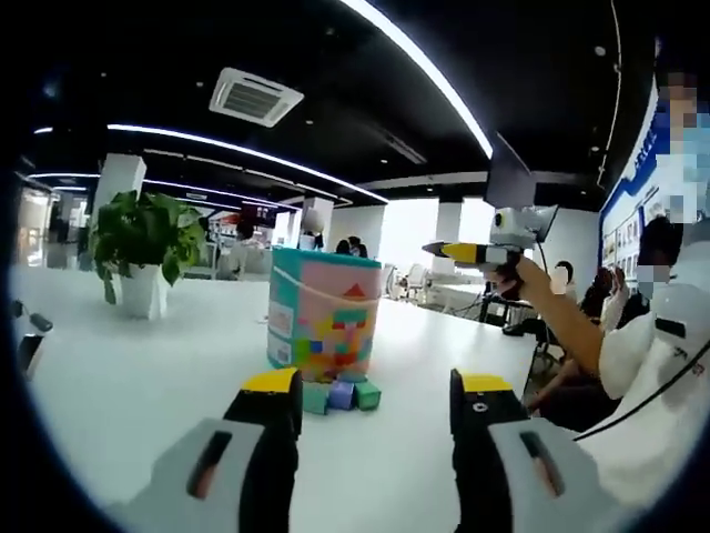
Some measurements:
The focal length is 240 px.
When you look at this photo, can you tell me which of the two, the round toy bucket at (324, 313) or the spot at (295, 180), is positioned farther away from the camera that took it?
Probably the spot at (295, 180).
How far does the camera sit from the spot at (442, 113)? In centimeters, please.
Estimated at 246.0 centimeters.
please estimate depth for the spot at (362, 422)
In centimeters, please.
Approximately 24.9 centimeters.
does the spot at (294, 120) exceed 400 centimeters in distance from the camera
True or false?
False
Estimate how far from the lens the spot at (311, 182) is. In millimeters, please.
About 5502 millimeters.
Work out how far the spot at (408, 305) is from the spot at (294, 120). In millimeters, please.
The distance is about 3274 millimeters.
